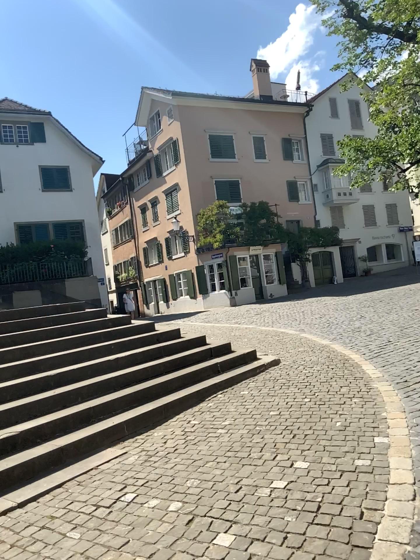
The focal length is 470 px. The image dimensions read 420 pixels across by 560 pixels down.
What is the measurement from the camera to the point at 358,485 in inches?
112

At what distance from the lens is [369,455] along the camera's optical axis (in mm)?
3258

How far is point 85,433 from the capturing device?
168 inches

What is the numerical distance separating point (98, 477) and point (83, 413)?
3.92ft

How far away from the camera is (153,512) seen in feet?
9.26

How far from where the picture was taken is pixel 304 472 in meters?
3.12

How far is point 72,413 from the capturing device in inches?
177

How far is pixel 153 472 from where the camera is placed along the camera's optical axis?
3.39 m

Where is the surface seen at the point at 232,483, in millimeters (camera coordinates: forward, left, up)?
(3070, -139, -1350)

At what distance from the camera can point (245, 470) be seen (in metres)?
3.26

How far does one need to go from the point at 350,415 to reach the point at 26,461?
2.74 metres

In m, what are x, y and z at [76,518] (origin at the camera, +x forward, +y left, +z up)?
(2.87, 0.83, -1.48)

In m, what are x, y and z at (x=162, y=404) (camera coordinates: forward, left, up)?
(4.96, 0.52, -1.34)

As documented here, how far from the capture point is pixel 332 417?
4156mm
